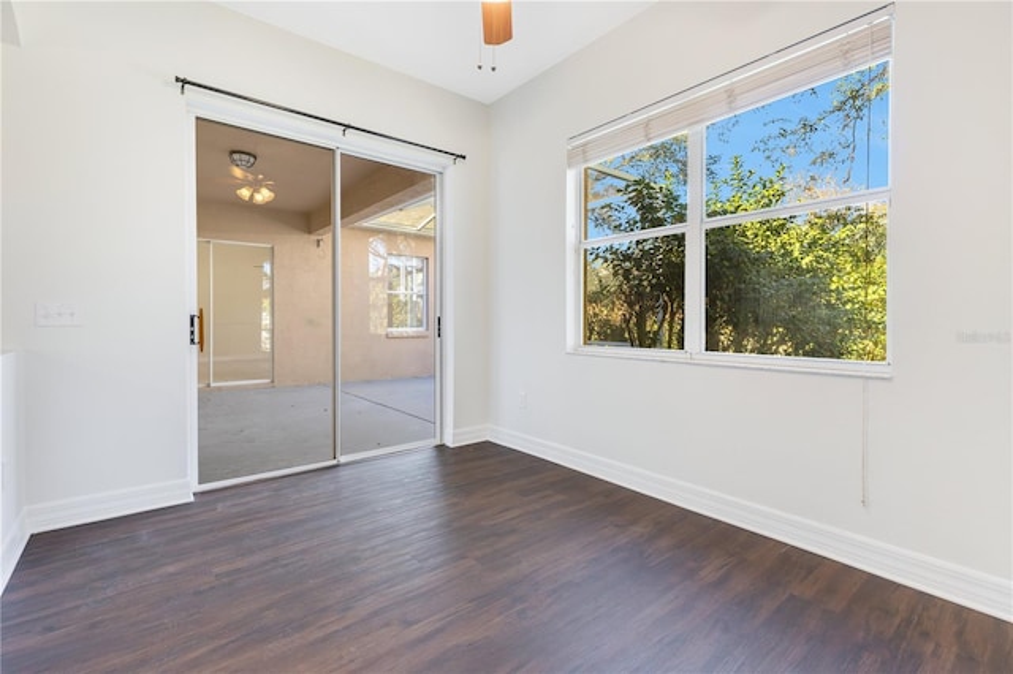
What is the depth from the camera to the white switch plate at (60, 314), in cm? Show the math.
Opposite edges: (34, 315), (80, 315)
Actual size parallel to the image plane ≈ 24.8 cm
Size in pixels = 80 − 34 = 46 px
Focal length ≈ 450 px
Depth = focal length × actual size / size in pixels = 450 × 24.8 / 46 = 242.6 cm
